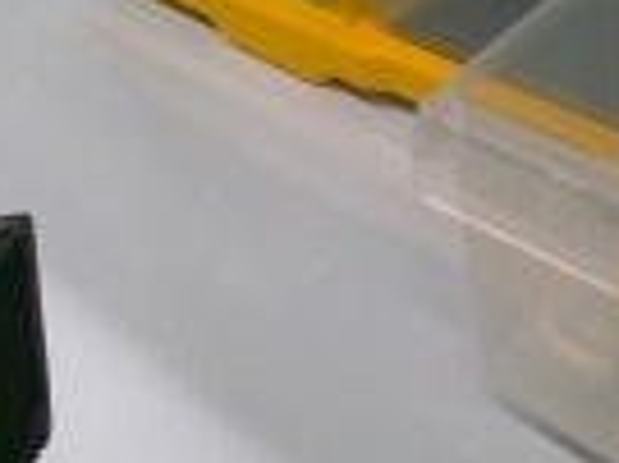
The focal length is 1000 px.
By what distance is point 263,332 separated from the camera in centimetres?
27.3

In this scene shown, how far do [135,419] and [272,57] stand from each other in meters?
0.15

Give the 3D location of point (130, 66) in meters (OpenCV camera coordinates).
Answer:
(-0.065, -0.062, 0.381)

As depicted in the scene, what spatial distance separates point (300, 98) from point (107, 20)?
4.10 inches

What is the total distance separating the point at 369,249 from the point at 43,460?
10.2 centimetres

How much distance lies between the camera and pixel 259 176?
0.32 m

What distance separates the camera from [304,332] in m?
0.27

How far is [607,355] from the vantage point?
7.33 inches

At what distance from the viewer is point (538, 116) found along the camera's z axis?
0.19 m

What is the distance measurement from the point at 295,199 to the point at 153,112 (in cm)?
7.5

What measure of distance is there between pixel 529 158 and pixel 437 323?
117 mm

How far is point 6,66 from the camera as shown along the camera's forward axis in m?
0.39

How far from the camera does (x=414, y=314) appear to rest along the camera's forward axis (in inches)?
10.57

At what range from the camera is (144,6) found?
16.26 inches

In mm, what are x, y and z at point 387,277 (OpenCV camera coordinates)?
(23, 13, 281)

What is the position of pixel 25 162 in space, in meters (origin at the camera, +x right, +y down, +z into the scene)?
(-0.093, -0.024, 0.346)

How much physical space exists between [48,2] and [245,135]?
0.14 m

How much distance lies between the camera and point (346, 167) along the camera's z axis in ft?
1.04
